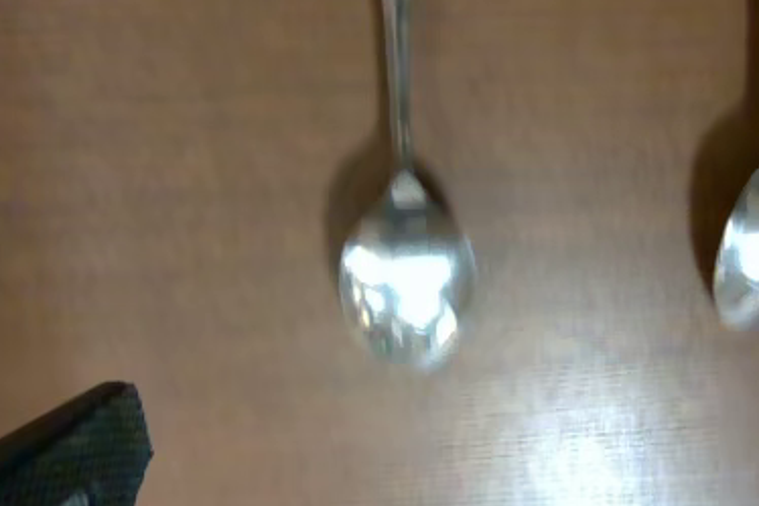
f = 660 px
Distance between end-effector fingertips and the spoon at (406, 267) in millimeters? A rough figure will do.
Answer:
110 mm
